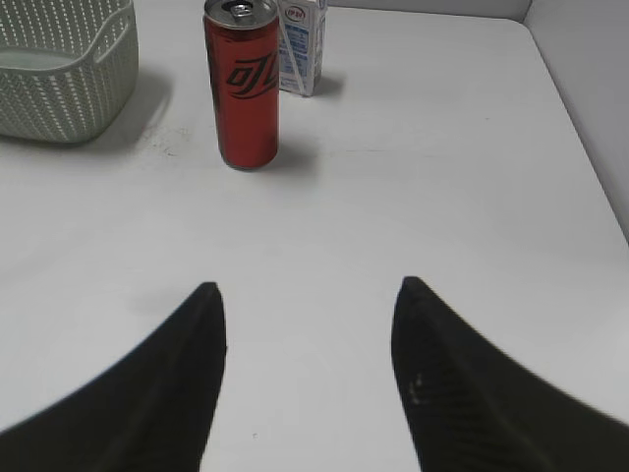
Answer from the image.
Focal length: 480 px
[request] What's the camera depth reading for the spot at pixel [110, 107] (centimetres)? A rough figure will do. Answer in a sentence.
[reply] From the viewpoint of this photo, the spot at pixel [110, 107] is 44 centimetres away.
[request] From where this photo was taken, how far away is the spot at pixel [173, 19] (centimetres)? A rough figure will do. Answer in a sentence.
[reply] From the lens, the spot at pixel [173, 19] is about 60 centimetres away.
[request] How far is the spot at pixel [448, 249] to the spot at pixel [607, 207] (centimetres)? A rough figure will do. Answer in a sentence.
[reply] The 3D distance between the spot at pixel [448, 249] and the spot at pixel [607, 207] comes to 16 centimetres.
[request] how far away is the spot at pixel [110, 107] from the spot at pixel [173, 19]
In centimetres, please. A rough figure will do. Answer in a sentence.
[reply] The distance separating the spot at pixel [173, 19] and the spot at pixel [110, 107] is roughly 21 centimetres.
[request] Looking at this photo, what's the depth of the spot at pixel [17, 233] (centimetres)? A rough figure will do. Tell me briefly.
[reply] The spot at pixel [17, 233] sits 38 centimetres from the camera.
